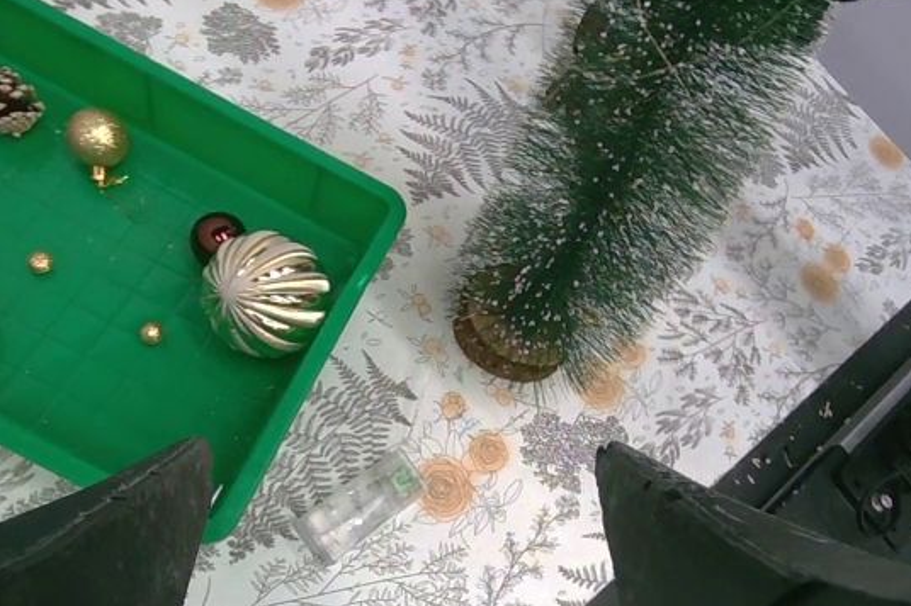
What's the depth of the gold ball at (97,140) in this frame?
1. 0.586 m
2. 0.418 m
2
The green tray at (63,387), relative to the gripper: left side or right side?
1. right
2. left
2
What's the approach distance from the fingertips to the red ball at (215,226)?
1. 0.180 m
2. 0.254 m
2
